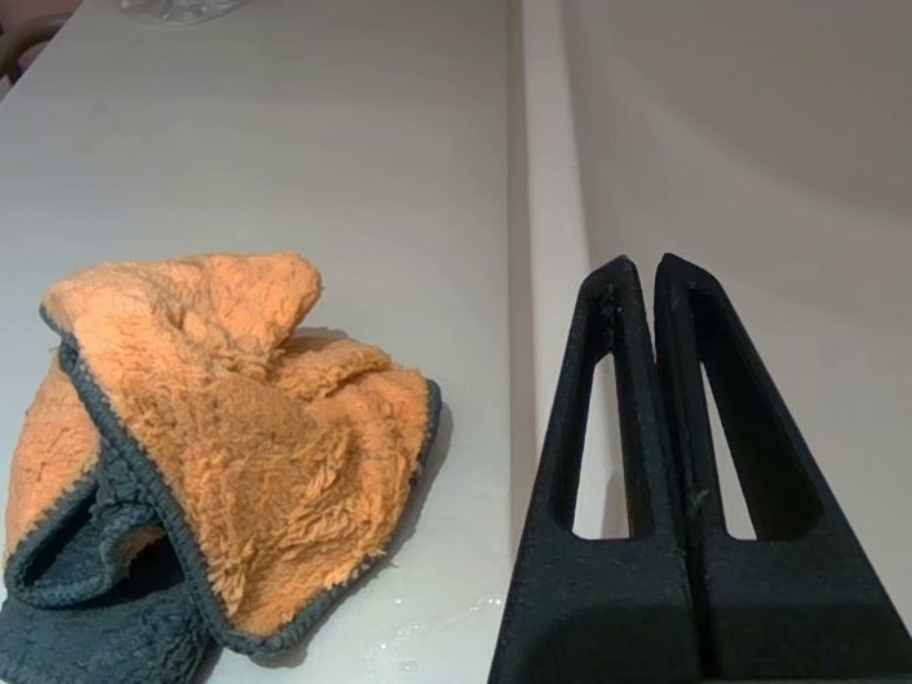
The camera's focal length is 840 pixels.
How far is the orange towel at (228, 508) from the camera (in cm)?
18.8
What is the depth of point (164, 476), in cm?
16.5
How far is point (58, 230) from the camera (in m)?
0.307
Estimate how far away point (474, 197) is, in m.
0.336
